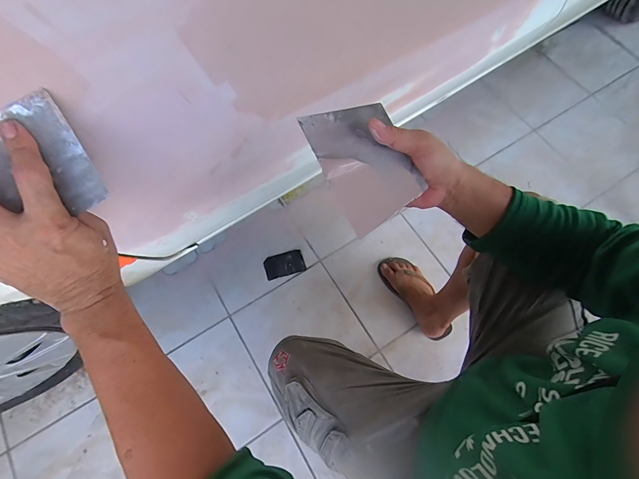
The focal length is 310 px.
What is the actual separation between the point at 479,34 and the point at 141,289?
38.70 inches

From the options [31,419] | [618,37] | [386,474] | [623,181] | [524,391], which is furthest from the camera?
[618,37]

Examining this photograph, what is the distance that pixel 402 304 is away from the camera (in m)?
0.89

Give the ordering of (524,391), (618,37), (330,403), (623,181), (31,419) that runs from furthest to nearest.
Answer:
(618,37) > (623,181) > (31,419) > (330,403) > (524,391)

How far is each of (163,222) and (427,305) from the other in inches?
24.05

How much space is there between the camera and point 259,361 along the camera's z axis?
83.2cm

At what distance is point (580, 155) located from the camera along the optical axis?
1035mm

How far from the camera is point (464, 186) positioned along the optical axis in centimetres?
36.2

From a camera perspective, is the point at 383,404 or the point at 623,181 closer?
the point at 383,404

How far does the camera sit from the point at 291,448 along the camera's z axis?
765 mm

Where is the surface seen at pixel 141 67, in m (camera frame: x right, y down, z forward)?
(-0.163, -0.158, 0.287)

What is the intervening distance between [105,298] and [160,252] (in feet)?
0.96

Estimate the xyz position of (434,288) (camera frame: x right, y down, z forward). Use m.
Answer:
(0.321, 0.137, 0.873)

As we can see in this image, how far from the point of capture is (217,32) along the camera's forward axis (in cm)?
29.3

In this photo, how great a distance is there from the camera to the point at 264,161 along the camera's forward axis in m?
0.53

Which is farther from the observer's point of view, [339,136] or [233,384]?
[233,384]

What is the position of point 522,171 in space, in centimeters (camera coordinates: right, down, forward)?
(65.0, -21.8, 100.3)

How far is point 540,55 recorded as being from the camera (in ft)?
3.51

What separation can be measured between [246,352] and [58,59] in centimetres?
74.2

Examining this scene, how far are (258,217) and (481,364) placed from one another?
27.85 inches

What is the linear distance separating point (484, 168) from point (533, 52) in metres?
0.45

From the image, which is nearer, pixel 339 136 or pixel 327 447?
pixel 339 136

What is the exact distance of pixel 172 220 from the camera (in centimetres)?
51.5
